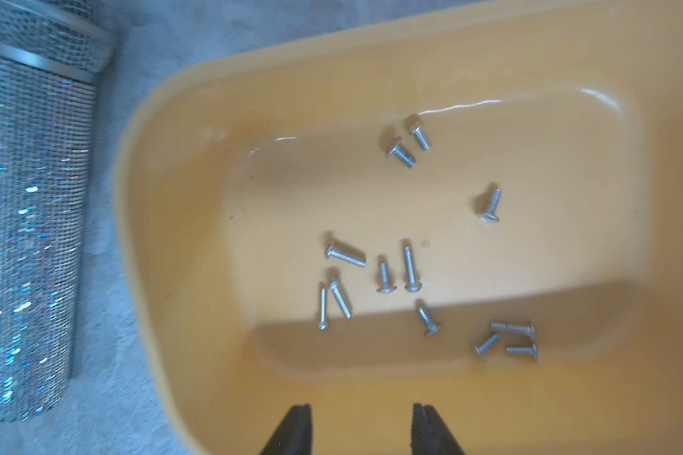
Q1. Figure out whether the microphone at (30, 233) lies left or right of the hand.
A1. left

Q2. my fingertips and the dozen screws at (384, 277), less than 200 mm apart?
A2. yes

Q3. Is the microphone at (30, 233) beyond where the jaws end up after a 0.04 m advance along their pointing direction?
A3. yes

